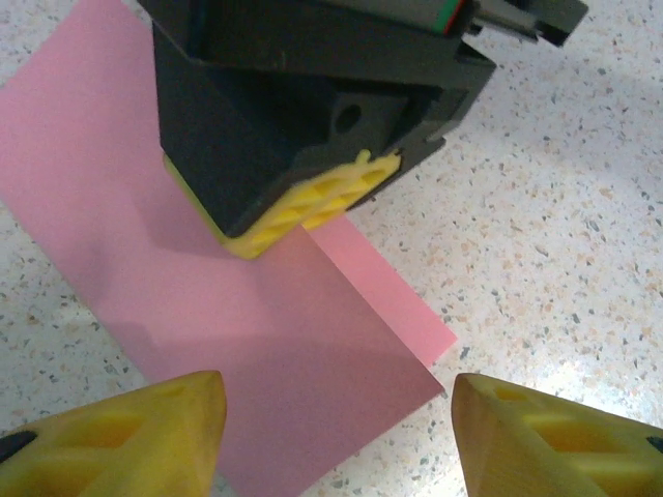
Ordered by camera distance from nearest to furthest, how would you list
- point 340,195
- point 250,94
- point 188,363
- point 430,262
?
point 250,94 < point 340,195 < point 188,363 < point 430,262

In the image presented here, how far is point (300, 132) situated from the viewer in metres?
0.074

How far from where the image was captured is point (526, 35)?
0.094 m

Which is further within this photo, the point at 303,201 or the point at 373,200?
the point at 373,200

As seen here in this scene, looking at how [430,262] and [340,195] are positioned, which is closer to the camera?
[340,195]

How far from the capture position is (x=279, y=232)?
0.369ft

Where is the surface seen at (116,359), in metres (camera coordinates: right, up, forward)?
(-0.083, -0.043, 0.155)

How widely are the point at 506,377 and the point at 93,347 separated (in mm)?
162

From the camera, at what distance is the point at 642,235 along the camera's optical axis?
0.171m

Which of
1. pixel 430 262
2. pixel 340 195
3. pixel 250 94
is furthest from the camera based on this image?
pixel 430 262

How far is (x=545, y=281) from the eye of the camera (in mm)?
166

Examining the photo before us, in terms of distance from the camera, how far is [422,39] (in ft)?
0.202

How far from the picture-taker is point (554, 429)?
2.80 inches

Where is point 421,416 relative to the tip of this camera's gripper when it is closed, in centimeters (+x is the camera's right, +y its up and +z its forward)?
(3.3, -3.0, 6.0)

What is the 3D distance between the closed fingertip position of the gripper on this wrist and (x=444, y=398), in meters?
0.078

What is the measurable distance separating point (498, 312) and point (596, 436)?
99mm

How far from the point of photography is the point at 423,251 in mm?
168

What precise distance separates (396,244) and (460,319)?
0.039 metres

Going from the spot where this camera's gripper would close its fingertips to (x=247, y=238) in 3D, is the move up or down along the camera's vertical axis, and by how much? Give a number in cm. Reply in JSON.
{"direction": "up", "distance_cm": 3.7}

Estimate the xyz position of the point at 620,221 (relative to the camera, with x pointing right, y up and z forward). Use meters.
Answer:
(0.125, 0.012, 0.172)

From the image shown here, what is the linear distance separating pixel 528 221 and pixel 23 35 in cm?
24.5

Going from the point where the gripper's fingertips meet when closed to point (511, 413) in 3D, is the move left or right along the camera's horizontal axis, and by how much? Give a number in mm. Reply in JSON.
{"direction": "right", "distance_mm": 31}

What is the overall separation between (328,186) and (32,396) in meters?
0.146

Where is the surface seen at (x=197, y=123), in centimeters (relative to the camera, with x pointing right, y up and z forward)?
(-3.0, 2.8, 8.9)

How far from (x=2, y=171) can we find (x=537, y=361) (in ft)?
0.760

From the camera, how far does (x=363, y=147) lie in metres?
0.082

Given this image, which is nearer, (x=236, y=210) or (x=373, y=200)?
(x=236, y=210)
